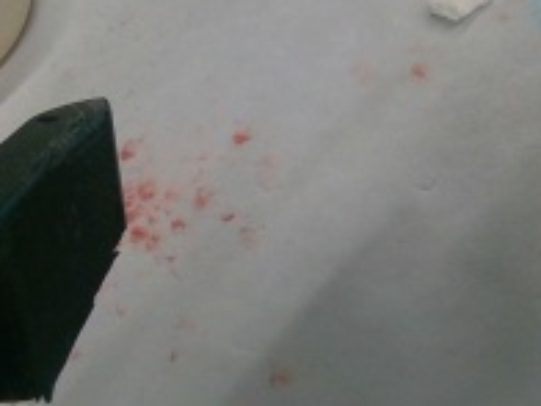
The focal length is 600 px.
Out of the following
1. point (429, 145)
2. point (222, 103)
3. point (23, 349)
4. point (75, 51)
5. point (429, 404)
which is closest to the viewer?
point (23, 349)

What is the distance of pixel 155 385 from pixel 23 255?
62 mm

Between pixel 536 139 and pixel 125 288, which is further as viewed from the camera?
pixel 125 288

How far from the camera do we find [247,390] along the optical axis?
122 millimetres

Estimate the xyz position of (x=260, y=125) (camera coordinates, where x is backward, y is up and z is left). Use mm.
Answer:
(-148, 19, 2)

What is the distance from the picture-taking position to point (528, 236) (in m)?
0.114

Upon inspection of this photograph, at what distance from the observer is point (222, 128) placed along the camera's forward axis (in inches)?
5.99

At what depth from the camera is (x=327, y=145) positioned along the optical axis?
0.139 m

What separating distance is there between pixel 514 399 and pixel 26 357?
7.9 centimetres

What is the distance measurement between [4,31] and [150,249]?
9.5cm

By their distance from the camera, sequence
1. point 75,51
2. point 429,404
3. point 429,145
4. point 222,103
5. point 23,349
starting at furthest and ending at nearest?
point 75,51 > point 222,103 > point 429,145 > point 429,404 > point 23,349

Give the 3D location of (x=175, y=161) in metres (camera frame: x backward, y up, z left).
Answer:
(-0.153, 0.011, 0.024)

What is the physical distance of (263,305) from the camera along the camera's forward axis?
0.421 feet

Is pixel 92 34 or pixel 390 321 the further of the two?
pixel 92 34

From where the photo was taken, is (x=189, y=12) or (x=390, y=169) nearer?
(x=390, y=169)

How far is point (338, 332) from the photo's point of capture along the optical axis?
0.120 m

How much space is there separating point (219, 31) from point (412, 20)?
5.4cm

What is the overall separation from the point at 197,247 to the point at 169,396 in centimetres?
3.3

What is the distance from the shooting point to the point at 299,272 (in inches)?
5.06

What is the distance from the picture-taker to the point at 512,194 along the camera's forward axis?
0.388 ft

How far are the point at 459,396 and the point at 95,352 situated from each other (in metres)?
0.080

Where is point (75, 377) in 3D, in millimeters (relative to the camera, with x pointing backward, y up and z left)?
(-138, -39, 43)

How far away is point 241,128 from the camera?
0.150 metres
